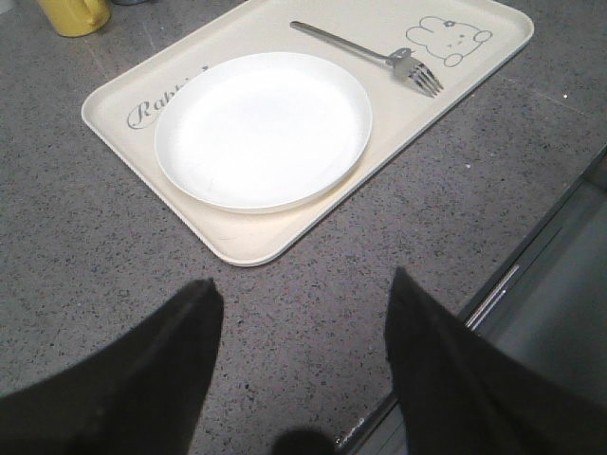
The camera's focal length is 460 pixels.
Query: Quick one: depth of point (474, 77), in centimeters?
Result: Approximately 42.3 centimeters.
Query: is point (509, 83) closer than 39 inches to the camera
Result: Yep.
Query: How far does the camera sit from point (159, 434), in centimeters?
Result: Approximately 8.4 centimeters.
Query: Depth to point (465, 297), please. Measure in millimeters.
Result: Approximately 307 millimeters.
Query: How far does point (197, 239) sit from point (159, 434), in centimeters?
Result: Approximately 27.6 centimeters.
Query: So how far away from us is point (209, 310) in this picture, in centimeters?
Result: Approximately 11.1 centimeters.
